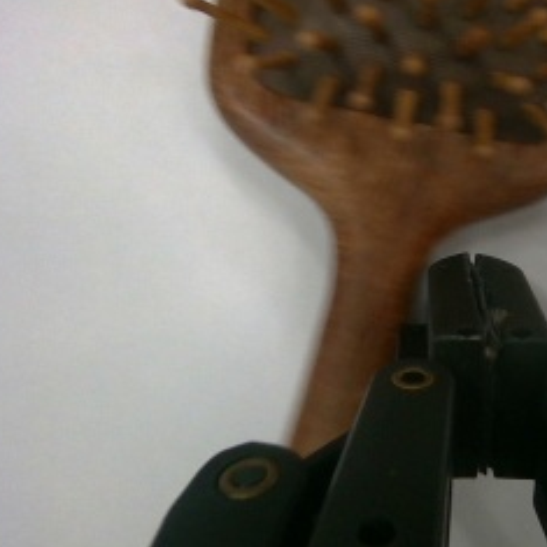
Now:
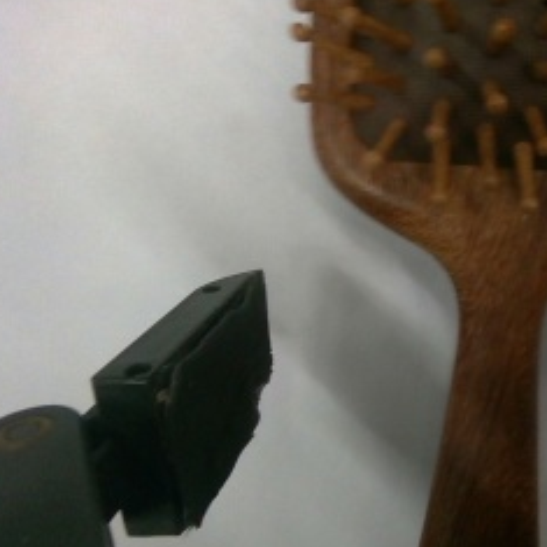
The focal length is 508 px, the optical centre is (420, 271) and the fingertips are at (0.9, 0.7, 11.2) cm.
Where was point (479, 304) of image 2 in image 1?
[355, 249]
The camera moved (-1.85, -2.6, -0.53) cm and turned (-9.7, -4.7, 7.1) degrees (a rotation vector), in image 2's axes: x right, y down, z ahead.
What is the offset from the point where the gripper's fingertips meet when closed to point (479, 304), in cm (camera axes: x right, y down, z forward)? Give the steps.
Same point in image 1: (355, 249)
Lens distortion: small
Corrected for the turn = (355, 249) rotated by (9.7, 4.7, -7.1) degrees = (388, 168)
Parallax in y = 168 - 304 = -136 px
Pixels from centre = 168 - 271 = -103 px
Depth = (focal length * move down - pixels from centre * move ahead) / parallax = (508 * (-2.6) - (-103) * (-0.53)) / (-136) = (-1320.8 - 54.59) / (-136) = -1375.39 / (-136) = 10.1 cm
Right of the camera = (x - centre x) * depth / focal length = (479 - 420) * 10.1 / 508 = 1.2 cm
Down from the camera = (y - centre y) * depth / focal length = (304 - 271) * 10.1 / 508 = 0.7 cm
Offset = (right, down, depth) - fingertips = (1.2, 0.7, 10.1) - (0.9, 0.7, 11.2) = (0.3, 0.0, -1.1) cm
Between the fingers? yes
